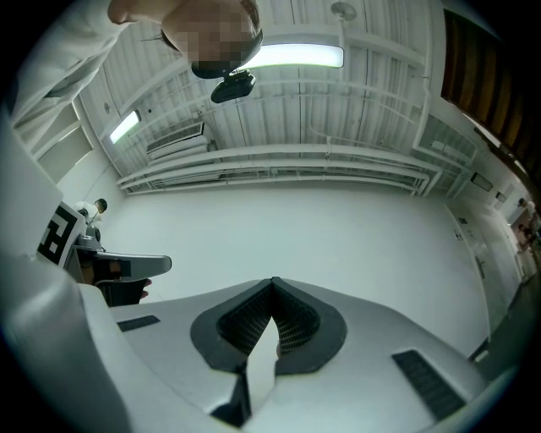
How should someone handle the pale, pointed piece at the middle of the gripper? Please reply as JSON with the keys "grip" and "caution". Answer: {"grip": "hold it gently by its flat sides", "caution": "keep clear of the pointed tip and avoid bending it"}
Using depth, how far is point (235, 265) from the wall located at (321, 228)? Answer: 32.3 inches
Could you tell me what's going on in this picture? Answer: A wide-angle view from a gripper looks up into a white room with exposed ceiling pipes, with a person leaning in at the top and others in the background.
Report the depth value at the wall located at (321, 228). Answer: 44.1 inches
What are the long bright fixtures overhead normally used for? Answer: They are used to light up the room.
